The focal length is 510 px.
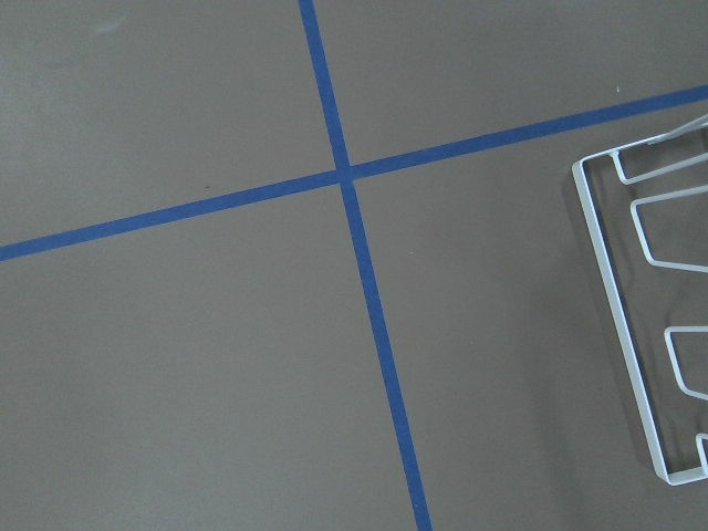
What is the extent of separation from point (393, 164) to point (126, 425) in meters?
0.270

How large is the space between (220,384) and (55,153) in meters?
0.208

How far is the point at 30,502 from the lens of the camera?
37.5cm

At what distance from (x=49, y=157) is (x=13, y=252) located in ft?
0.245

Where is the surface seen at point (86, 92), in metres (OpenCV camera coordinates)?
(-0.195, -0.128, 0.374)

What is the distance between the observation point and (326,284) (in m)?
0.367

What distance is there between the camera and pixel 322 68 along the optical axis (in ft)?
1.209

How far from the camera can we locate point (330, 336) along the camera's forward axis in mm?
367

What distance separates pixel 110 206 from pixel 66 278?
0.202 feet

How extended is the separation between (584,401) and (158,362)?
11.98 inches

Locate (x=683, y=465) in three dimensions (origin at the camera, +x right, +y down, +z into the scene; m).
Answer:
(0.229, 0.138, 0.356)

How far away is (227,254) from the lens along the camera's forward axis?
1.215 feet

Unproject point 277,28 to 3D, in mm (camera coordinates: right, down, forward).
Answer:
(-55, -173, 370)

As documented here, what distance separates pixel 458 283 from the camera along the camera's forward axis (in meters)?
0.364

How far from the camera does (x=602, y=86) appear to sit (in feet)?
1.187

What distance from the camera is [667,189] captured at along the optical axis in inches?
14.08

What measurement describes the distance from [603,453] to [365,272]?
20.9cm

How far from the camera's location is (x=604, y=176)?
0.359 meters
